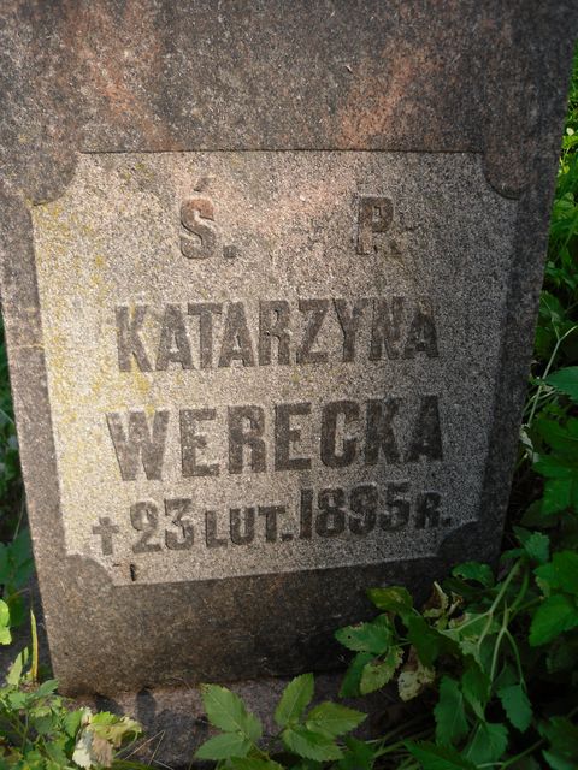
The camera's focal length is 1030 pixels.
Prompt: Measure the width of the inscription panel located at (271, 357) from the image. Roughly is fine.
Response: 371 mm

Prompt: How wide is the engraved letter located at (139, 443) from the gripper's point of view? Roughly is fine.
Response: 53 mm

